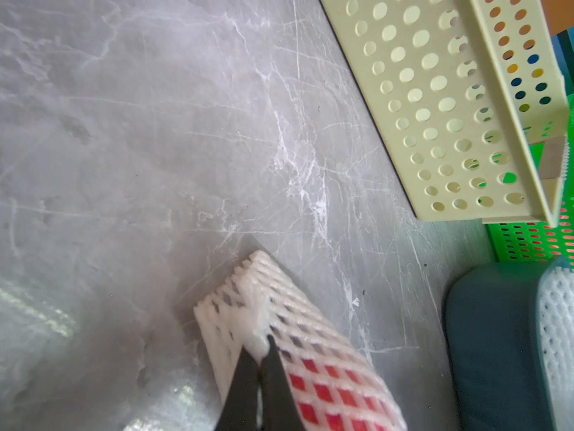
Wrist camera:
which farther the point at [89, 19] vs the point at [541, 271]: point at [541, 271]
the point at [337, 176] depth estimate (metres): 0.183
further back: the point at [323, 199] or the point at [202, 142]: point at [323, 199]
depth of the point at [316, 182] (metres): 0.170
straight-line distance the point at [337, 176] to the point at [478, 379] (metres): 0.208
